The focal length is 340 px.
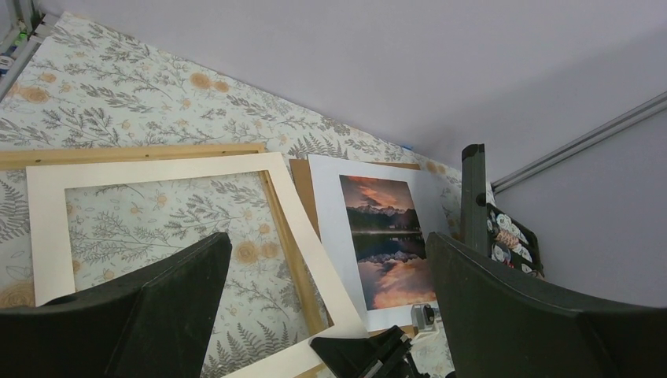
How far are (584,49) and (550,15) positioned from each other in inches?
4.97

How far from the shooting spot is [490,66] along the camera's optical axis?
0.683 meters

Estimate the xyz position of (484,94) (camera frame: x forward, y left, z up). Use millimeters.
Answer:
(752, -335, 219)

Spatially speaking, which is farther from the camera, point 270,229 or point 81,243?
point 270,229

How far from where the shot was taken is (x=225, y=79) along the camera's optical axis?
27.27 inches

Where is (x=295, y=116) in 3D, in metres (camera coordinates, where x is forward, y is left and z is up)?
(0.751, 0.088, 0.170)

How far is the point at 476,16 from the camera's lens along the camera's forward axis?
0.586 metres

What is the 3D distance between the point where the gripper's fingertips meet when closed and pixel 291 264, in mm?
455

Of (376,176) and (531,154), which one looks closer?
(376,176)

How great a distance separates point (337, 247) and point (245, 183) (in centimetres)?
21.0

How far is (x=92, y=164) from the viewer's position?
1.609ft

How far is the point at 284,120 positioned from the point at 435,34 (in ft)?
1.119

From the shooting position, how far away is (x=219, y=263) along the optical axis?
0.434 feet

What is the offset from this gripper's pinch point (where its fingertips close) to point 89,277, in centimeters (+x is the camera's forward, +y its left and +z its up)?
(28.6, 31.8, -9.2)

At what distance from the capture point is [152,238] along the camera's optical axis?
49.5 centimetres

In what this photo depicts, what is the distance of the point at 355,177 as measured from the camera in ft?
2.492

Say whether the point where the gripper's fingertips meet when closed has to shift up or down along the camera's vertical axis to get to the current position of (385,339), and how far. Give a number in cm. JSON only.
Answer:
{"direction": "down", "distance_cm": 17.4}

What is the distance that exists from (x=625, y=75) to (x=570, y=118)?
5.31 inches

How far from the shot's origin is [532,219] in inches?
38.34

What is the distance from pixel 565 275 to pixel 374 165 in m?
0.577

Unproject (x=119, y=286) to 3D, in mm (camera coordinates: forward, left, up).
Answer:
(83, 53, -23)

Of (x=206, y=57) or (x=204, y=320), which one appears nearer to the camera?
(x=204, y=320)

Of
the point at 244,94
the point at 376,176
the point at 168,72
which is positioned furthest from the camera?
the point at 376,176

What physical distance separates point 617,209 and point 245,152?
86.7 centimetres

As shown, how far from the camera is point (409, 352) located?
1.442 feet

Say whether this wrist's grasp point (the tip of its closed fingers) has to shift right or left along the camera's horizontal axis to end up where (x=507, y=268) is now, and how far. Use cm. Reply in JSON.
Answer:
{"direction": "right", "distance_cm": 5.2}

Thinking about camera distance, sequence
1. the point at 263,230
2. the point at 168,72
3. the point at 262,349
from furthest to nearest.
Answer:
the point at 168,72
the point at 263,230
the point at 262,349
